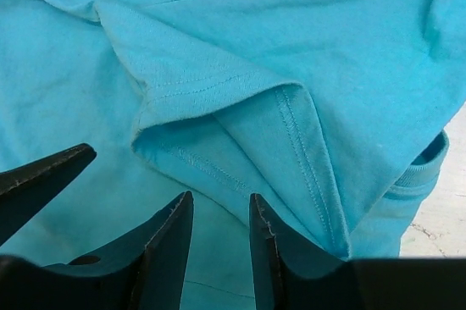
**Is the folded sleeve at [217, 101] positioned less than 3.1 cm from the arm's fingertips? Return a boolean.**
false

